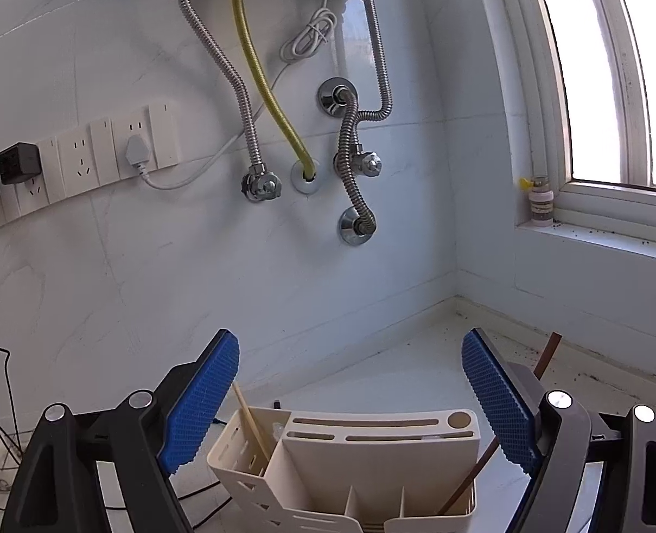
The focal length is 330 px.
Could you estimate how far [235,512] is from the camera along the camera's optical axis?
0.326 m

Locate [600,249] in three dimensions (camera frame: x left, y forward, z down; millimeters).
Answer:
(-381, 352, -18)

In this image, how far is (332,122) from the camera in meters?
0.477

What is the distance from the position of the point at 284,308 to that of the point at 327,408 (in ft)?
0.571

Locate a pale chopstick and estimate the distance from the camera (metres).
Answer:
[251, 424], 0.285 metres

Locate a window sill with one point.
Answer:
(650, 235)

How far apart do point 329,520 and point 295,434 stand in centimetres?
8.4

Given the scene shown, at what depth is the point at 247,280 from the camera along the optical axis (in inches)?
19.22

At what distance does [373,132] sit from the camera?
1.672 feet

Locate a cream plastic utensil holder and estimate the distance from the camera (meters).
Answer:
[352, 479], 0.250 meters

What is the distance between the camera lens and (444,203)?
0.606 meters

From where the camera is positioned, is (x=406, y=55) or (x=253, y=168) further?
(x=406, y=55)

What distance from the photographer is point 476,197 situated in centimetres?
55.3

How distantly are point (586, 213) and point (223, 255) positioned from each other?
570mm

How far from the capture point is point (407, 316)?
63.8cm

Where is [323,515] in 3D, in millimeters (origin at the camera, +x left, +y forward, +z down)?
(8, 215, 202)

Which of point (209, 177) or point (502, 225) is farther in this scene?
point (502, 225)

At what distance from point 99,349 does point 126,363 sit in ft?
0.158

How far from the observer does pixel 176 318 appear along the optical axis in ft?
1.498

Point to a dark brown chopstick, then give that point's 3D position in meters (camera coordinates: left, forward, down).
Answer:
(466,482), at (-0.109, 0.214, 0.180)

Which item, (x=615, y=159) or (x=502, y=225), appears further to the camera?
(x=502, y=225)
